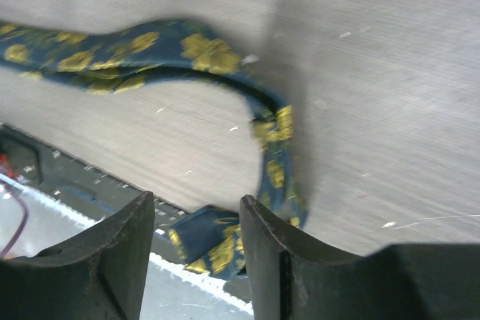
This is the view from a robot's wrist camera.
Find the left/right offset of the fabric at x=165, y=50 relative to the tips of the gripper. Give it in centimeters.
left: 2.3
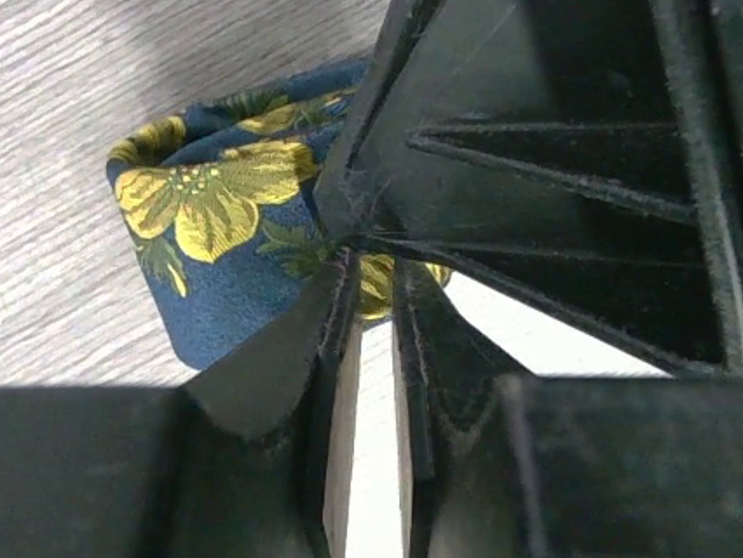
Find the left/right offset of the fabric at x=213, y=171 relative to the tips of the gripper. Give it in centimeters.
left: 2.8
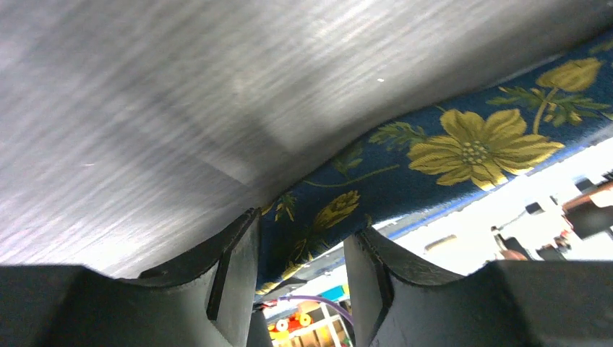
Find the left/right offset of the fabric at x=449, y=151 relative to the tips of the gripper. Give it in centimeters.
right: 6.0
